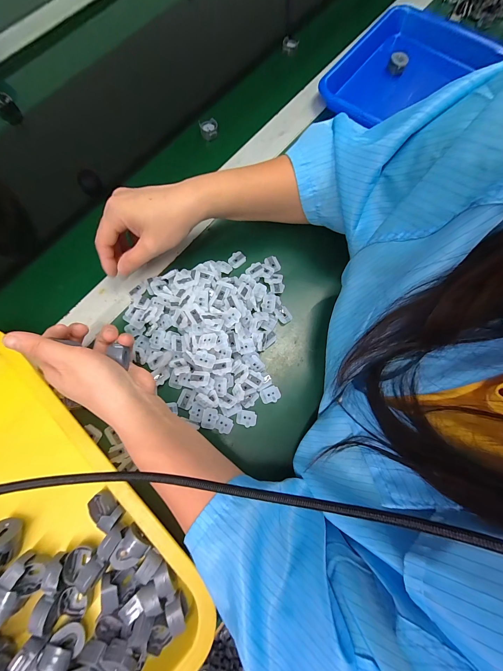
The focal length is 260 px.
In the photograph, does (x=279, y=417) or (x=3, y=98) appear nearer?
(x=279, y=417)

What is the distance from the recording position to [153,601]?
203mm

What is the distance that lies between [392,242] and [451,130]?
0.085 meters

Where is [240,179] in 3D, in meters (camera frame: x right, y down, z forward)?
(-0.013, -0.154, 0.265)

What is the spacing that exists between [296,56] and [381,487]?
645 millimetres

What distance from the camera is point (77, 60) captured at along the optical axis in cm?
51.8

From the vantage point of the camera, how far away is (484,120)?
18.5cm

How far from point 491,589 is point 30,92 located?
89.7 cm

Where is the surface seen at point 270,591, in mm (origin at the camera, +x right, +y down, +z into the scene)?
(12, 184, 174)

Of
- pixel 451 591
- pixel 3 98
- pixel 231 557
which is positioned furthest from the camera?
pixel 3 98

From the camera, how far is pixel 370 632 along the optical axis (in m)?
0.138

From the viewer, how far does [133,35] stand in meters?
0.533

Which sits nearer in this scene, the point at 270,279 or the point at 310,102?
the point at 270,279

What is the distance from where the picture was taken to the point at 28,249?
0.863 meters

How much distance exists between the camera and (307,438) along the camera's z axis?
0.801 ft

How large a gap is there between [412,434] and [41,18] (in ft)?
2.926

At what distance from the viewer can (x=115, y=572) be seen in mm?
211

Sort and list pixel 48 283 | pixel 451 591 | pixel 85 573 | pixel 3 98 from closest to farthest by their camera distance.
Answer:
pixel 451 591, pixel 85 573, pixel 48 283, pixel 3 98

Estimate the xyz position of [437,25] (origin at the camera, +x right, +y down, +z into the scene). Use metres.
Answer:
(0.288, -0.484, 0.452)

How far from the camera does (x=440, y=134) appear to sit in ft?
0.721

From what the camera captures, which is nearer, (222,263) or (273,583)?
(273,583)

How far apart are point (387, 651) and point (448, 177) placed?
0.960 feet

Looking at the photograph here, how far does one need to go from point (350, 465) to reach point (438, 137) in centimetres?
26.7
